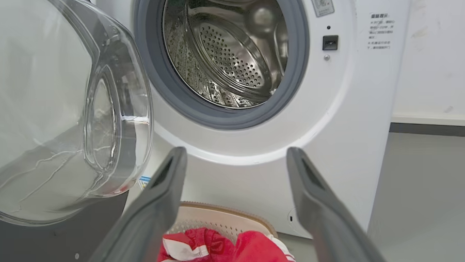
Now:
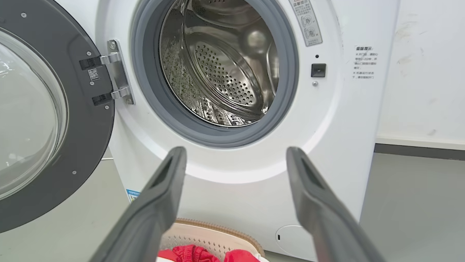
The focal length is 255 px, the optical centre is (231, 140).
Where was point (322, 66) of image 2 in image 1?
[334, 38]
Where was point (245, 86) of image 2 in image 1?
[252, 67]
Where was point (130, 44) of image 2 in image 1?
[132, 26]
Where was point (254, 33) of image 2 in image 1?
[261, 10]
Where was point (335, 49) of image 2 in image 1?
[348, 19]
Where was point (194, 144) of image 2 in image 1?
[201, 127]
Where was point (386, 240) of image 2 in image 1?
[401, 219]
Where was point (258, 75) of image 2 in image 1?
[265, 55]
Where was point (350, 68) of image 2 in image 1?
[364, 38]
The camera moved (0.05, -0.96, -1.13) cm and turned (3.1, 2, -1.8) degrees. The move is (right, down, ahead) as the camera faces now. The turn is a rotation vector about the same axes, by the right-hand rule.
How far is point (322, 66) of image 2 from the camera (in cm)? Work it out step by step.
Match in image 1: (334, 38)
Lens distortion: small
With the camera's turn undone = (334, 38) rotated by (-3.1, -2, 1.8) degrees = (325, 58)
Shift in y = 58 - 66 = -8 px, too small to triangulate
Estimated depth ≈ 40.3 cm
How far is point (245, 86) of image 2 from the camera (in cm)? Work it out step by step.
Match in image 1: (252, 67)
Lens distortion: small
With the camera's turn undone = (252, 67) rotated by (-3.1, -2, 1.8) degrees = (245, 82)
Shift in y = 82 - 86 = -4 px, too small to triangulate
Estimated depth ≈ 87.3 cm
